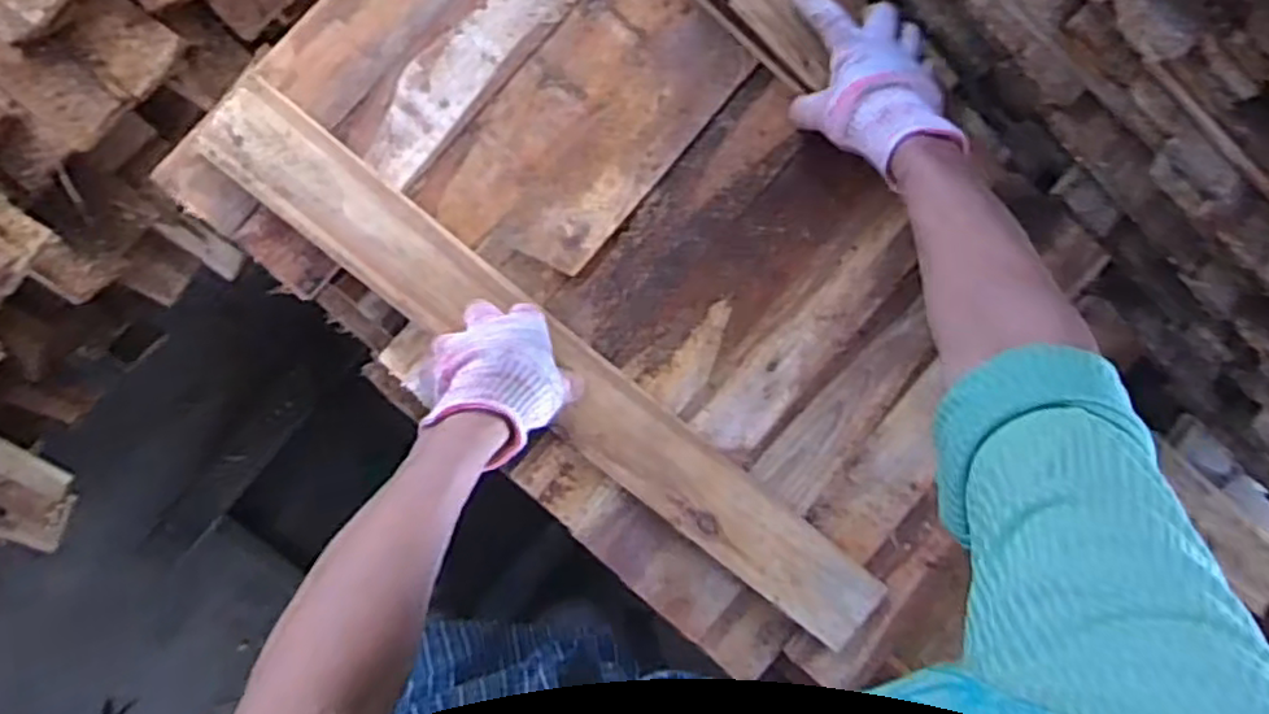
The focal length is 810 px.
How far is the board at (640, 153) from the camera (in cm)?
66.7
